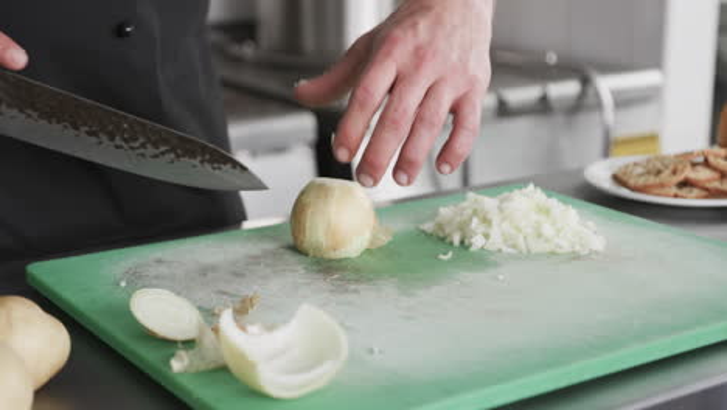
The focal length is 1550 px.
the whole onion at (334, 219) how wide ~8.0 cm
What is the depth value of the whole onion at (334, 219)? ~122.5 cm
